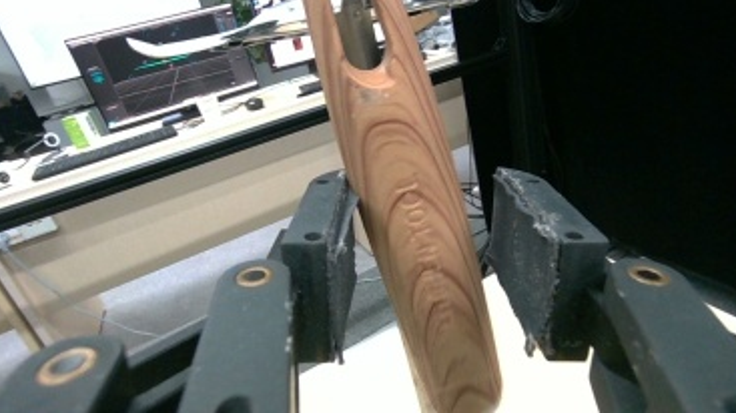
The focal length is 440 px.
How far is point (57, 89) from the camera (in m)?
3.321
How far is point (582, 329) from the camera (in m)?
0.083
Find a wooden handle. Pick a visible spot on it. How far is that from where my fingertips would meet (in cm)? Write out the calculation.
Where the fingertips would meet: at (426, 201), depth ≈ 11.4 cm
Wooden handle: at (382, 99), depth ≈ 9.7 cm
Forward = object depth - fingertip depth = 9.7 - 11.4 = -1.7 cm
Right of the fingertips ≈ -1.1 cm
Down from the fingertips ≈ -2.4 cm
Distance = √(forward² + right² + down²) = √((-1.7)² + (-1.1)² + (-2.4)²) = 3.1 cm
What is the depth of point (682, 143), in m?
1.142
